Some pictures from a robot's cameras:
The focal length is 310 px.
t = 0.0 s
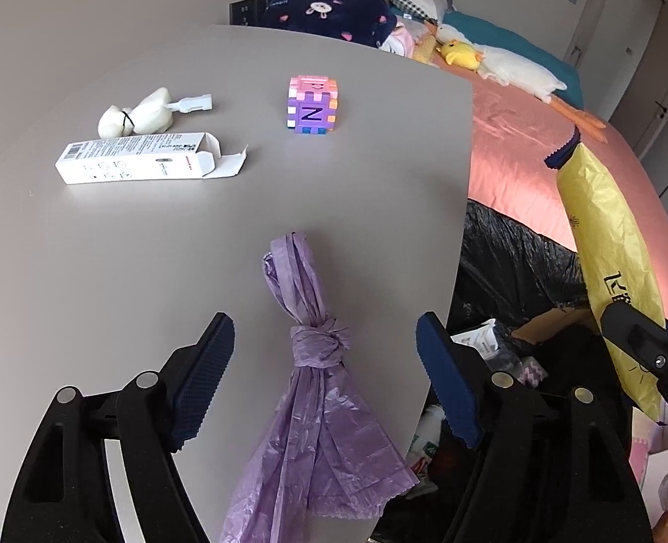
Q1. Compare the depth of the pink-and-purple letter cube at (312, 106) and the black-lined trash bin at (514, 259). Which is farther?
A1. black-lined trash bin

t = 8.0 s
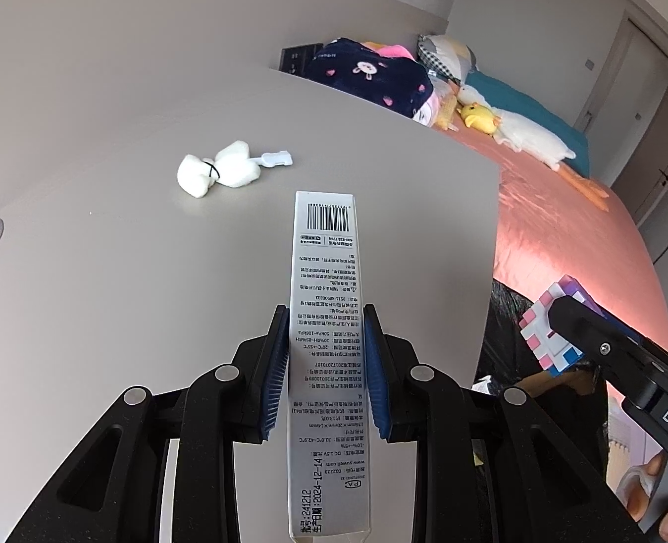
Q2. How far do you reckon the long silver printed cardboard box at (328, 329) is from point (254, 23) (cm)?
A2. 56.7

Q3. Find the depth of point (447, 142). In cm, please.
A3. 45.3

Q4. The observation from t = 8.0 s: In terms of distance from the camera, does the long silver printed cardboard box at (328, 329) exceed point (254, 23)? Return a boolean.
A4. false

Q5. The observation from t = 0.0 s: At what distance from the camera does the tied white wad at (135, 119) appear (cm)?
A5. 20.1

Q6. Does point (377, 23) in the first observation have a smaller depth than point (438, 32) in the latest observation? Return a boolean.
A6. true

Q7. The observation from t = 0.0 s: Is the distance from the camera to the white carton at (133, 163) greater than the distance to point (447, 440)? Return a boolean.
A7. false

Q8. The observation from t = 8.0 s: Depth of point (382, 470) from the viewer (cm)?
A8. 16.0

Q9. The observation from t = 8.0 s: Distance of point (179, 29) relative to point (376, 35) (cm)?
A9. 88.4

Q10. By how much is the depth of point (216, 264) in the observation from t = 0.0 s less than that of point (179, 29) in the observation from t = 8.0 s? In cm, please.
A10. 12.1

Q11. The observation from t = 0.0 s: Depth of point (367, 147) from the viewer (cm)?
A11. 24.0

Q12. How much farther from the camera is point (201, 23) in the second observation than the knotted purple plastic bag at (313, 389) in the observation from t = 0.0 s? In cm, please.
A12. 18.8

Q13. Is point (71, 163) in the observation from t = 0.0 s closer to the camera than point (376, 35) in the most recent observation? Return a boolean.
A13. true

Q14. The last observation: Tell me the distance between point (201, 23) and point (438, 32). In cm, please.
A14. 235.2

